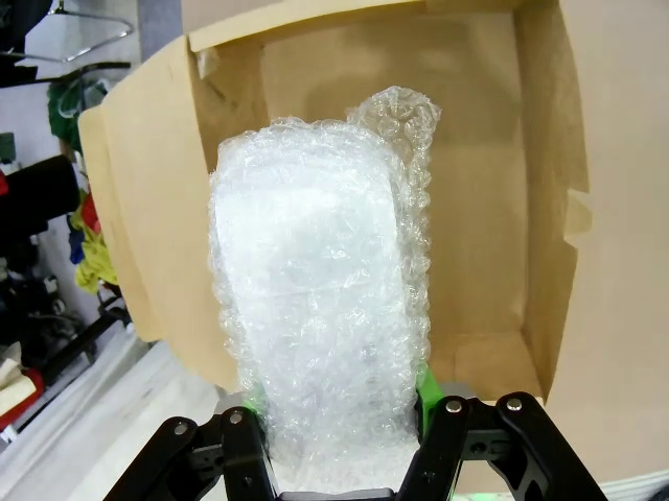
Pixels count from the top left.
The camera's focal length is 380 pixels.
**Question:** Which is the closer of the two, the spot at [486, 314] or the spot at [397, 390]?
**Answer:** Closer: the spot at [397, 390]

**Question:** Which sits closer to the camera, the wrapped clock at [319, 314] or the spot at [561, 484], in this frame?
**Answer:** The spot at [561, 484].

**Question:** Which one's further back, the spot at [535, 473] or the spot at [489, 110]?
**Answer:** The spot at [489, 110] is farther.

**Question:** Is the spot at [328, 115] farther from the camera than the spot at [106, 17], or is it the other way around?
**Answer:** The spot at [106, 17], I'd say.

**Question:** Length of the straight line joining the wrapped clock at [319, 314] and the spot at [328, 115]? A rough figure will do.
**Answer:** 7 inches

